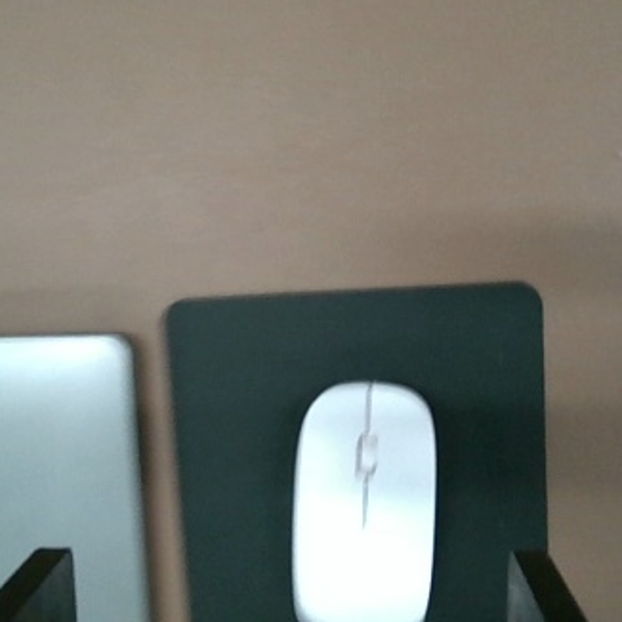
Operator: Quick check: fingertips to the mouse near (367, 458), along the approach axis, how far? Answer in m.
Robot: The along-axis distance from the fingertips to the mouse near (367, 458) works out to 0.144 meters.
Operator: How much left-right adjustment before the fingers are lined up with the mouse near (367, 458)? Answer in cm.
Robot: Compared with the fingertips, the mouse near (367, 458) sits off to the side by 2.2 centimeters to the right.
